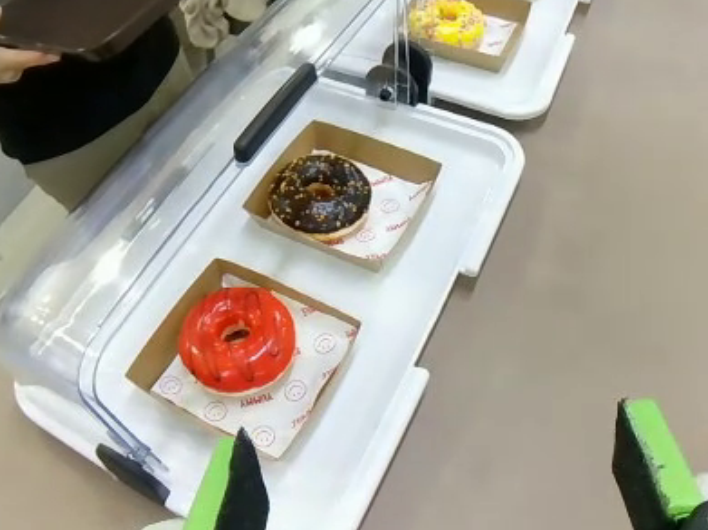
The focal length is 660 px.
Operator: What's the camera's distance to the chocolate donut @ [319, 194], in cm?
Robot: 59.0 cm or so.
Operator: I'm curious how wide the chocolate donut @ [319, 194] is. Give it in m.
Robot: About 0.089 m across.
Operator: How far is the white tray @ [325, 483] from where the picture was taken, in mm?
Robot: About 452 mm from the camera.
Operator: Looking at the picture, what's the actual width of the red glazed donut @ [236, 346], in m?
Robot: Around 0.089 m across.
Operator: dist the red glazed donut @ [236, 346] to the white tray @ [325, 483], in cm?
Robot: Just about 12.3 cm.
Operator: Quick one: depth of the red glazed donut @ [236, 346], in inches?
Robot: Roughly 19.2 in.
